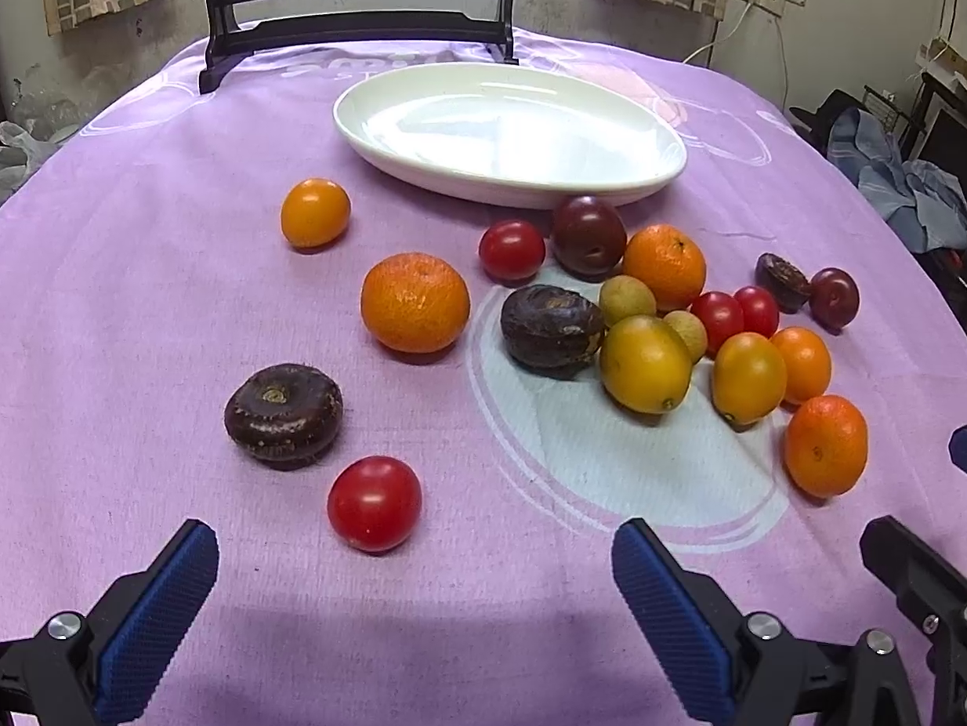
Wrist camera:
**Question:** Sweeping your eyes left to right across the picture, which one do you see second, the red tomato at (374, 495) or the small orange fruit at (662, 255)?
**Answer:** the small orange fruit

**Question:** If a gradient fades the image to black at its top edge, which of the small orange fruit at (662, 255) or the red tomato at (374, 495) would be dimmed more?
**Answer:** the small orange fruit

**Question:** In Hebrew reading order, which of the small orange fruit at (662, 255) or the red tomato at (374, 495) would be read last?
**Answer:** the red tomato

